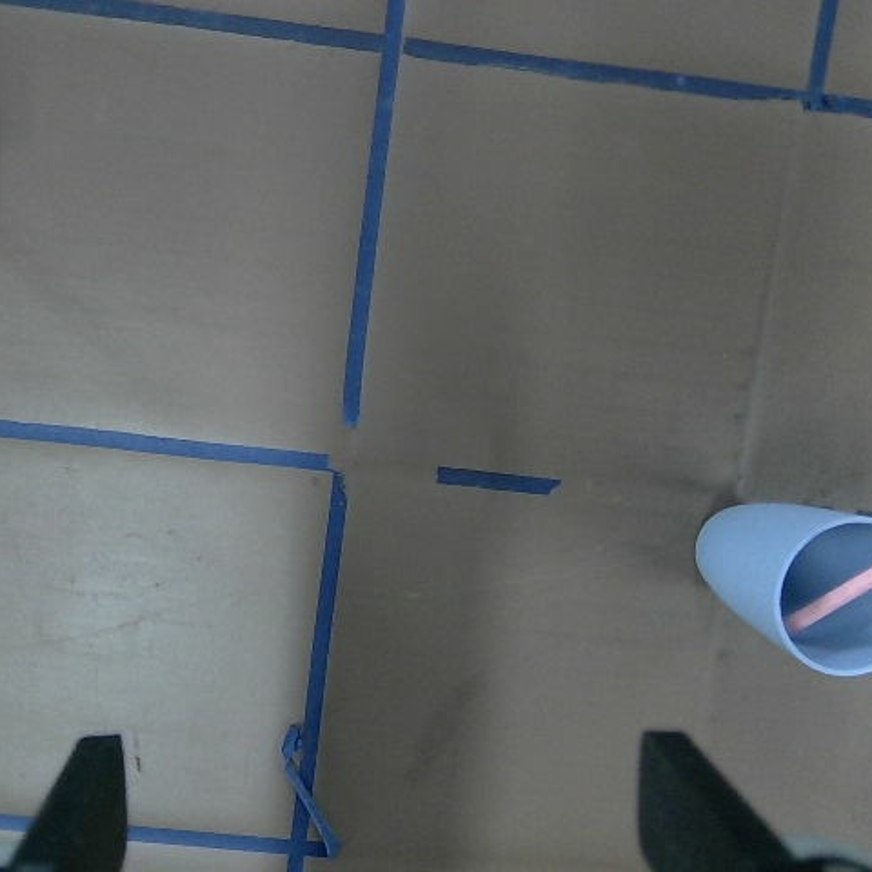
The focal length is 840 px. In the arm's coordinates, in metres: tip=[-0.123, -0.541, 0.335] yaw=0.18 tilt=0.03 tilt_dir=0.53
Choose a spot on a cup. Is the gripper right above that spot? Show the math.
Cup: at (749, 560)
Where the gripper would land: (324, 483)
Error right in the picture ≈ 0.217 m
Error up in the picture ≈ -0.033 m
Picture right, in the arm's axes = (cos(yaw), sin(yaw)) = (cos(0.18), sin(0.18)) = (0.984, 0.179)
Picture up, in the arm's axes = (-sin(yaw), cos(yaw)) = (-0.179, 0.984)
Move = error right · picture right + error up · picture up = 0.217 · (0.984, 0.179) + (-0.033) · (-0.179, 0.984) = (0.219, 0.006) m
Target = tip + move = (-0.123, -0.541) + (0.219, 0.006) = (0.096, -0.535) m
Length of the move = √(0.219² + 0.006²) = 0.219 m
Lined up (within 0.02 m)? 0.219 ≥ 0.02, so no
